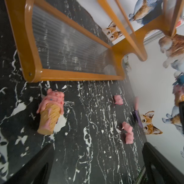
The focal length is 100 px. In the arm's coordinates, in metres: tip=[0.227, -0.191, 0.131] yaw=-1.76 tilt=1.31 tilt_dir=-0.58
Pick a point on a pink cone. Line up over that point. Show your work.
Pink cone: at (50, 111)
Spot straight below the gripper: (32, 156)
Gap right in the picture ≈ -0.011 m (measured parallel to the ground, though from here the point appears right of the landing spot)
Gap up in the picture ≈ 0.054 m
Picture right, in the arm's axes = (cos(yaw), sin(yaw)) = (cos(-1.76), sin(-1.76)) = (-0.188, -0.982)
Picture up, in the arm's axes = (-sin(yaw), cos(yaw)) = (0.982, -0.188)
Move = gap right × picture right + gap up × picture up = -0.011 × (-0.188, -0.982) + 0.054 × (0.982, -0.188) = (0.055, 0.001) m
New position = tip + move = (0.227, -0.191) + (0.055, 0.001) = (0.282, -0.190) m
Length of the move = √(0.055² + 0.001²) = 0.055 m
Lined up to begin with (within 0.02 m)? 0.055 ≥ 0.02, so no
